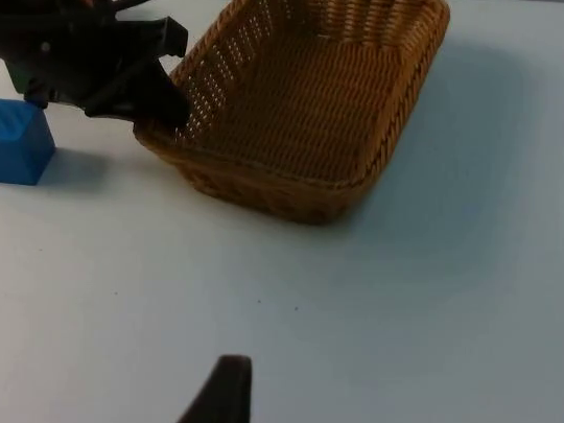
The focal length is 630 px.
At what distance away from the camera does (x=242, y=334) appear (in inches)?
17.34

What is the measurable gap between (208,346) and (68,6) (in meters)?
0.24

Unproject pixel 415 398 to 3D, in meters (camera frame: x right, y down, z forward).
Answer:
(0.086, 0.121, 0.410)

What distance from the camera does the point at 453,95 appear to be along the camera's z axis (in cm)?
62.1

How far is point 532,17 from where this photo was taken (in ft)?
2.34

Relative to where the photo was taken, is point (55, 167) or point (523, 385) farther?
point (55, 167)

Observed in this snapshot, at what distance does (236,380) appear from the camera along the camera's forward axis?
103 millimetres

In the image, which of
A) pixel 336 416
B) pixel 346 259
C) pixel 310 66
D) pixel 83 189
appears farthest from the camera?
pixel 310 66

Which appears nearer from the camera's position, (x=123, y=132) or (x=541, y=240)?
(x=541, y=240)

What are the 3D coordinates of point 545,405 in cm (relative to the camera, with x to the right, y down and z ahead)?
(16.8, 12.4, 40.7)

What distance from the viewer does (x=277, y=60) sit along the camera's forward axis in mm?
650

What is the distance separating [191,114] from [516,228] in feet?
0.93

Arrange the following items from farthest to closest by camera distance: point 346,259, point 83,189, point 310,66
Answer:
1. point 310,66
2. point 83,189
3. point 346,259

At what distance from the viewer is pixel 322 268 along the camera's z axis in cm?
48.0

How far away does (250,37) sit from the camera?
631 mm

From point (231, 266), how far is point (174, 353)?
0.08 metres

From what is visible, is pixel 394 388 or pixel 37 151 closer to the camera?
pixel 394 388

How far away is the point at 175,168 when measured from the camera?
0.55 metres

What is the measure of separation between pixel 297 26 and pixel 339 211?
0.28 meters

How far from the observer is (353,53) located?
657 mm

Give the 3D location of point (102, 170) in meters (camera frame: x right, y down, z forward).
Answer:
(-0.154, -0.035, 0.549)

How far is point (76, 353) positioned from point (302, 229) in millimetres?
191

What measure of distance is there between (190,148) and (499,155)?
273 millimetres
